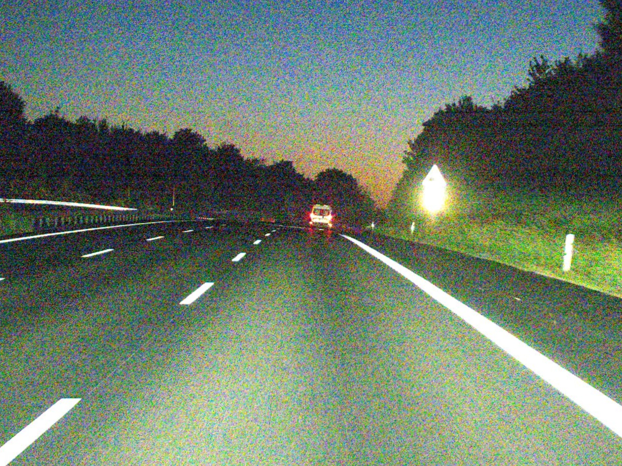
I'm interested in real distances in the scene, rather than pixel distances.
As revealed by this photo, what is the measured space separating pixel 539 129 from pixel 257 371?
2603 inches

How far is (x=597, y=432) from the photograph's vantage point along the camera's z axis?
11.2 meters

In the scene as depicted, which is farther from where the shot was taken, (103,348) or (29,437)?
(103,348)

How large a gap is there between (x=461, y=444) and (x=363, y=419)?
4.34 feet

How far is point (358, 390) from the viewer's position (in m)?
13.6

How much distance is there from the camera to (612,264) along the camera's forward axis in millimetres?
34617

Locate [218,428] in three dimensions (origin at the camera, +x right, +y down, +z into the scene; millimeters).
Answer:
(-609, 1274, 11160)

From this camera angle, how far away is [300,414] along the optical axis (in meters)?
12.1

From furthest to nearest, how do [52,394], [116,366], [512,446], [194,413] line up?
[116,366]
[52,394]
[194,413]
[512,446]

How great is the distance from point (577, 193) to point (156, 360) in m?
43.7

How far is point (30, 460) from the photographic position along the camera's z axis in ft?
32.4

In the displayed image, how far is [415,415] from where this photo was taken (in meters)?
12.0

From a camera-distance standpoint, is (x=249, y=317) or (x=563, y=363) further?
(x=249, y=317)

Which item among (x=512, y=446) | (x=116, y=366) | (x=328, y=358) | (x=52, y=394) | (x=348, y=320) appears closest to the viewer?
(x=512, y=446)

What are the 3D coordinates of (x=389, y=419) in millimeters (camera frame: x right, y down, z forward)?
(544, 1284, 11837)

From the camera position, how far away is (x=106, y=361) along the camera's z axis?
51.4 ft

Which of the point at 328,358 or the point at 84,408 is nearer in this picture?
the point at 84,408

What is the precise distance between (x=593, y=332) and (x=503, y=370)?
466 centimetres

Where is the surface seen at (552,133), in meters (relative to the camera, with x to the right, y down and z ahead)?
(9.89, -4.05, 69.65)

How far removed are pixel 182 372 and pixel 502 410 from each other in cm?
346

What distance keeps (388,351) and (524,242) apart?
108 feet

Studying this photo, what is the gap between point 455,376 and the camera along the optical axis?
1461 cm

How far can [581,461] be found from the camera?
394 inches
